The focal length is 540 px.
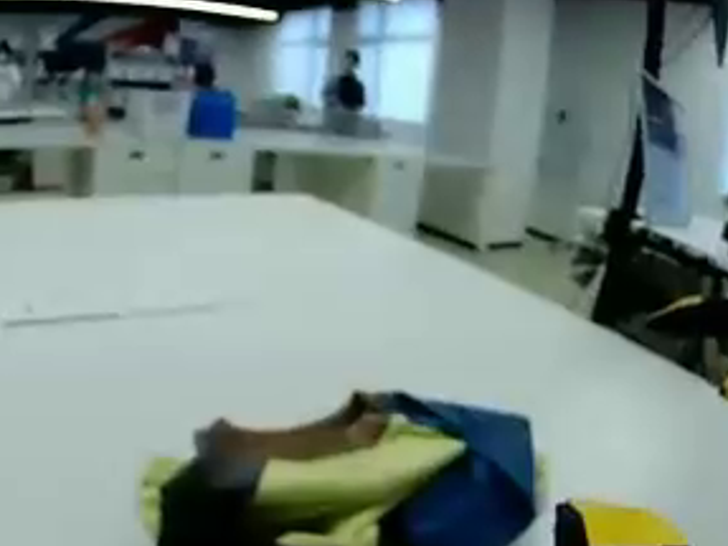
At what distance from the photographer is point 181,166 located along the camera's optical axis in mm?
2392

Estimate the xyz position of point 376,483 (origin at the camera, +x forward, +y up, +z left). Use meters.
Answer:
(0.285, -0.116, -0.011)

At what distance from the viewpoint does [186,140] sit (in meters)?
2.42

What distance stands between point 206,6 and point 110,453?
19.515 ft

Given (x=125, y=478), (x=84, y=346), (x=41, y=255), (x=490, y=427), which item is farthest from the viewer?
(x=41, y=255)

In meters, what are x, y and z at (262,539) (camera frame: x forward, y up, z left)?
(0.241, -0.133, 0.045)

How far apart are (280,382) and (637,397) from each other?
0.40 m

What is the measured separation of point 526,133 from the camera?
4295mm

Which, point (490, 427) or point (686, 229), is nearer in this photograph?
point (490, 427)

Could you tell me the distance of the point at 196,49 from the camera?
17.447 feet

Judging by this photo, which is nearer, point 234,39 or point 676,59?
point 676,59

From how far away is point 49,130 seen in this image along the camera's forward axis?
2371 mm

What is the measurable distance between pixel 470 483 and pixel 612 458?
19.0cm

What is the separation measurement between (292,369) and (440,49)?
449.0 cm

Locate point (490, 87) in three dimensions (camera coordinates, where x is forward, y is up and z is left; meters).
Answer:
(4.053, 1.450, -1.061)

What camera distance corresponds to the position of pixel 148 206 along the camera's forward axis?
1052 millimetres

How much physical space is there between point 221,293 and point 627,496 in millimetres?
501

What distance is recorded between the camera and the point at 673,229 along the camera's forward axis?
811 millimetres

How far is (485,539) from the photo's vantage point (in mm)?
283

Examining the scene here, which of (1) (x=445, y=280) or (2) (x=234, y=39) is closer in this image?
(1) (x=445, y=280)

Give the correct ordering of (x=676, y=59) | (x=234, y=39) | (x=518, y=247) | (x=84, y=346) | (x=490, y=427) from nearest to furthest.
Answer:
(x=490, y=427), (x=84, y=346), (x=676, y=59), (x=518, y=247), (x=234, y=39)

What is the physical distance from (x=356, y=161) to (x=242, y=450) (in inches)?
120.38

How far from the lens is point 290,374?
48.2 centimetres
